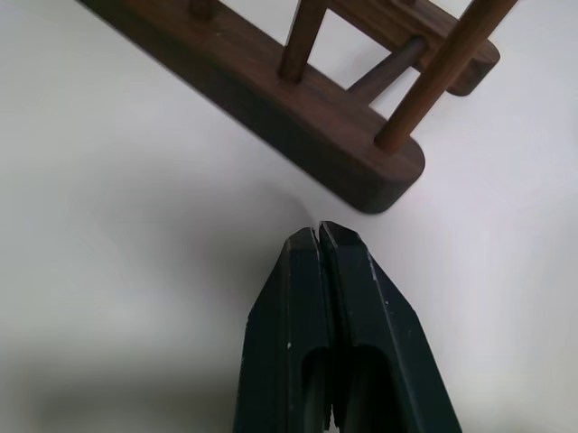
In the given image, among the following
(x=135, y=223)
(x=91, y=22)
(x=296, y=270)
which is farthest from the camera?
(x=91, y=22)

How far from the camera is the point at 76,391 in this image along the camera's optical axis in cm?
7.6

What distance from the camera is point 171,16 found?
0.12 meters

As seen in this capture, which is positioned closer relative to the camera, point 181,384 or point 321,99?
point 181,384

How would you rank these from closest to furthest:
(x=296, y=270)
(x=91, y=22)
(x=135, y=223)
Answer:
(x=296, y=270), (x=135, y=223), (x=91, y=22)

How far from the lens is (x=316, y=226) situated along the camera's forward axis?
0.365ft

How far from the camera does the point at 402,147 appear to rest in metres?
0.12

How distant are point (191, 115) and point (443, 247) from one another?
98 millimetres

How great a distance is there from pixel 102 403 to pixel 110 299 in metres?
0.02

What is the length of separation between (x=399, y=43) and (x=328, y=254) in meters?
0.14

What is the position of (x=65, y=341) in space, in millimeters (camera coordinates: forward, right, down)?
(81, -51, 29)

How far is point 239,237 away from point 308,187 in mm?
31

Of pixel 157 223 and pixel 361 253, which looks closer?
pixel 361 253

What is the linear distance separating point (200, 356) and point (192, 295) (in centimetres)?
1.6

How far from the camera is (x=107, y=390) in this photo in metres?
0.08

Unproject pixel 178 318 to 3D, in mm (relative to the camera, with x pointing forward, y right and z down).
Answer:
(89, -27, 26)

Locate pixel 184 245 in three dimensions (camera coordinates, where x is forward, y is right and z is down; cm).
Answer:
(9.9, -2.8, 0.8)

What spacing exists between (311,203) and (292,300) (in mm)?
57

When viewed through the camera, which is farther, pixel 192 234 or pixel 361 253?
pixel 192 234

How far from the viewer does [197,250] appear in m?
0.10

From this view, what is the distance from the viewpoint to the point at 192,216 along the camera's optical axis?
0.10 m

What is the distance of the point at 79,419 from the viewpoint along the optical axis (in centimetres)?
7.4

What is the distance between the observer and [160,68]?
0.439 ft
